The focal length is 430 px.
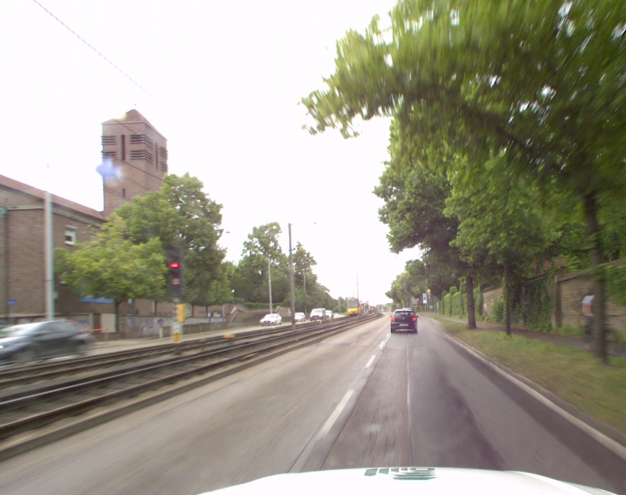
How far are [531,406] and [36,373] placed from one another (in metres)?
11.1

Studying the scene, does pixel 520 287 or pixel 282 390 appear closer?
pixel 282 390

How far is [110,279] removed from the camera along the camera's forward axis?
33.6 metres

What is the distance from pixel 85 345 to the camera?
17943mm

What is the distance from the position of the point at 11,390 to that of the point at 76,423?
13.8 ft

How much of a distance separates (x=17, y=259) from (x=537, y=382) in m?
37.8

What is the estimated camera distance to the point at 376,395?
278 inches

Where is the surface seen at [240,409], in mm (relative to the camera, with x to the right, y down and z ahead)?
(-1052, 2442, 6622)

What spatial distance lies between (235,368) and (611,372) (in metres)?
8.23

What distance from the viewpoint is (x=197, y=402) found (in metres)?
7.25

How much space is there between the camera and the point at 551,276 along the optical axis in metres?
18.0

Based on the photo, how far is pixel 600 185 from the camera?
768cm

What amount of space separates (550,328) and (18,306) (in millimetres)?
35722

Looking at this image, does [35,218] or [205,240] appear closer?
[35,218]

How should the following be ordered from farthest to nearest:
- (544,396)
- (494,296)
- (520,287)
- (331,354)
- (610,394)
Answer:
(494,296), (520,287), (331,354), (544,396), (610,394)

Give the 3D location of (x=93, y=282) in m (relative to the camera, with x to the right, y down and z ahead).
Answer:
(-14.45, 2.62, 32.79)

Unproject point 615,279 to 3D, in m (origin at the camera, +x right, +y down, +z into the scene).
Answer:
(9.62, 0.93, 12.18)

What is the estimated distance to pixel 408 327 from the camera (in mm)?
24745

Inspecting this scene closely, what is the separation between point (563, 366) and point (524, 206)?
9280 millimetres

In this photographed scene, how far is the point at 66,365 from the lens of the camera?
46.5 ft

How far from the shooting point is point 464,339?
16.4m

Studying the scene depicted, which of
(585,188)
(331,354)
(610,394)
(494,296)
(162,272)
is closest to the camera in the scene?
(610,394)

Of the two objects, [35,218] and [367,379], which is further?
[35,218]
